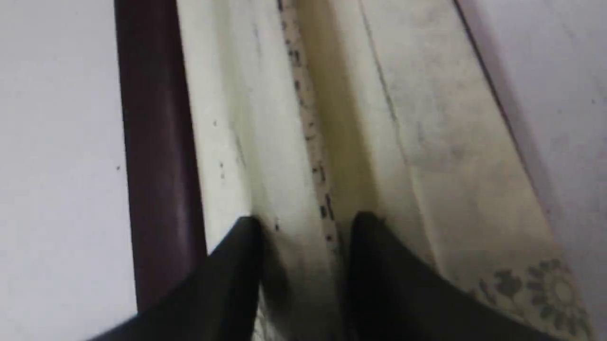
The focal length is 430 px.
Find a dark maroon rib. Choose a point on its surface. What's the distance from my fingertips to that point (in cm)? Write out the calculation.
Where the fingertips would meet: at (304, 248), depth ≈ 12.2 cm
Dark maroon rib: at (167, 225), depth ≈ 14.0 cm
Ahead = object depth - fingertip depth = 14.0 - 12.2 = 1.8 cm
Right of the fingertips ≈ -4.5 cm
Down from the fingertips ≈ -0.3 cm
Distance = √(ahead² + right² + down²) = √(1.8² + (-4.5)² + (-0.3)²) = 4.9 cm
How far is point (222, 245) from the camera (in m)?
0.098
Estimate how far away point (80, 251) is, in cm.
15.1
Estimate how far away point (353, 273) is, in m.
0.106
